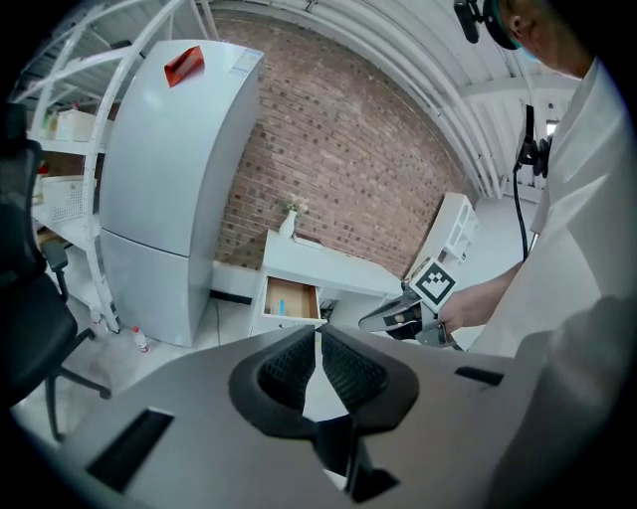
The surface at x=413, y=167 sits 4.7 ft from the camera.
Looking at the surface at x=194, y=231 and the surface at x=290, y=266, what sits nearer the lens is the surface at x=194, y=231.
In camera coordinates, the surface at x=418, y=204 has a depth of 5.4 ft.
